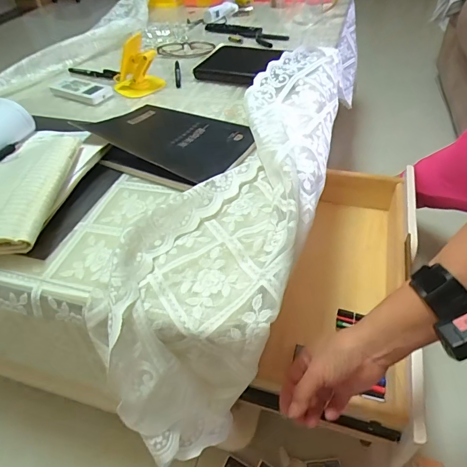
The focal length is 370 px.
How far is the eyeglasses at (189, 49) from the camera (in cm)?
84.4
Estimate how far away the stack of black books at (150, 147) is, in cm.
55.7
